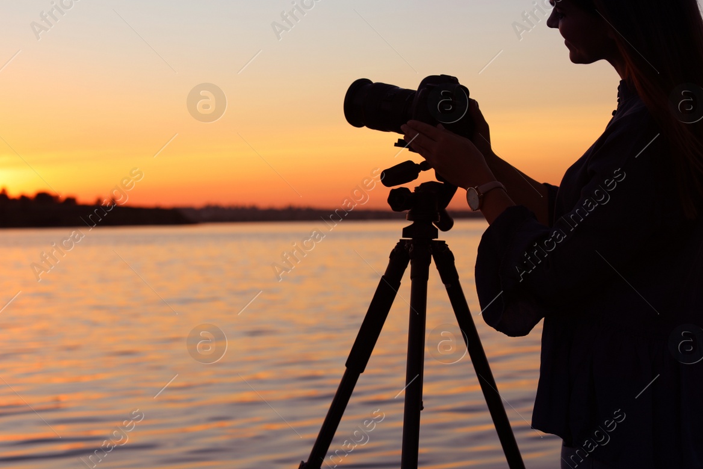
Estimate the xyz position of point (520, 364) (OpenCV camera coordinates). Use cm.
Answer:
(150, 116, 711)

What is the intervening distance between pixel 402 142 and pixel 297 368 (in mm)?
5278

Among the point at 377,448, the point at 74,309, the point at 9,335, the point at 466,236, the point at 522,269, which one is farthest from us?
the point at 466,236

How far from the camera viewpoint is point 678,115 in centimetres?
135

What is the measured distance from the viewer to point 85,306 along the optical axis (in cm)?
1207

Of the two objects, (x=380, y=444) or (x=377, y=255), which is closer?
(x=380, y=444)

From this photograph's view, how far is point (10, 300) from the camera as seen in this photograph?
526 inches

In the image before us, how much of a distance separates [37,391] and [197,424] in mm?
1815

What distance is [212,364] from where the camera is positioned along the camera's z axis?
7294 millimetres

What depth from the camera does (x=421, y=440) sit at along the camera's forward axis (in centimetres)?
477

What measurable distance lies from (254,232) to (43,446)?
243 ft

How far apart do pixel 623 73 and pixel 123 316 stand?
32.8ft

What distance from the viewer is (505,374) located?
22.0 feet

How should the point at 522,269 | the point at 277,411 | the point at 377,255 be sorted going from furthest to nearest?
the point at 377,255 > the point at 277,411 > the point at 522,269

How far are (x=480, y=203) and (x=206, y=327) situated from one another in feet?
27.5

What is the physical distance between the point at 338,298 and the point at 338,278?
4.06 m

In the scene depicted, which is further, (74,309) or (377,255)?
(377,255)

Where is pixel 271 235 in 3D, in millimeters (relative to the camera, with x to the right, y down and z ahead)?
(-6084, 93, 59630)

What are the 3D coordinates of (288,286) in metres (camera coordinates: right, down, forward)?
(-1.19, 0.99, 14.86)

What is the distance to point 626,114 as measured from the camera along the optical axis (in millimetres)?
1412

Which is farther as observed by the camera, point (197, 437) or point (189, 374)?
point (189, 374)

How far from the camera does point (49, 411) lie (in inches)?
220

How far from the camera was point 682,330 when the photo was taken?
1.43m
